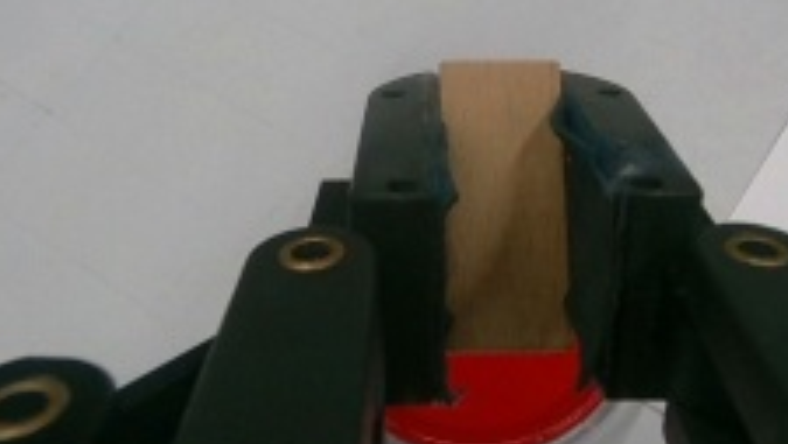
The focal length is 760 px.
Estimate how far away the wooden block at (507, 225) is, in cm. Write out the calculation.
Real size ≈ 3.9 cm
Opposite edges: (502, 66), (511, 349)
Apparent size = √((511 − 502)² + (349 − 66)²) = 283 px
Depth = focal length × real size / apparent size = 760 × 3.9 / 283 = 10.5 cm
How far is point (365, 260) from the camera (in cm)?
7.6
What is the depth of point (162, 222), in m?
0.205
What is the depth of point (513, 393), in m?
0.168
